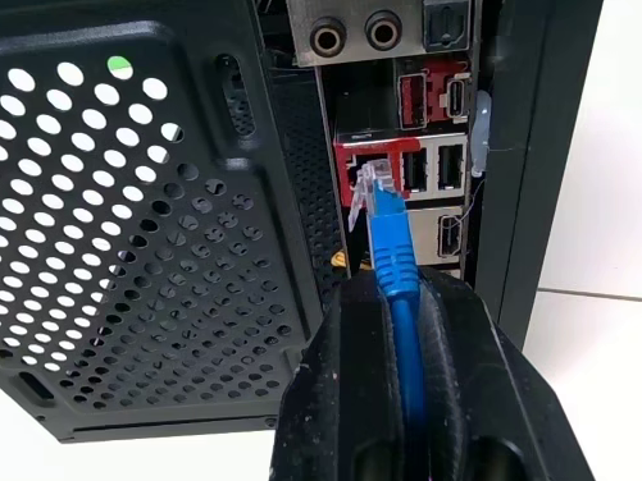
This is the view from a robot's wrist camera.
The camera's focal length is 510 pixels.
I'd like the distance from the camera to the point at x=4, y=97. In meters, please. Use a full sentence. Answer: The point at x=4, y=97 lies at roughly 0.107 m from the camera.
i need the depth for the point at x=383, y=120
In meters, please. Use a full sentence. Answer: The point at x=383, y=120 has a depth from the camera of 0.118 m.
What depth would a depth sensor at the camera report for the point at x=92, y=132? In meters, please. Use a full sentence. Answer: The point at x=92, y=132 sits 0.113 m from the camera.
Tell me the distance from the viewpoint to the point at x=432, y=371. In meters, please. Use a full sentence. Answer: The z-distance from the camera to the point at x=432, y=371 is 0.070 m.
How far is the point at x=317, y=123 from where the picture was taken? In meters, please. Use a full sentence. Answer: The depth of the point at x=317, y=123 is 0.123 m.
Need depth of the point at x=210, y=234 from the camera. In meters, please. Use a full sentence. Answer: The z-distance from the camera to the point at x=210, y=234 is 0.136 m.
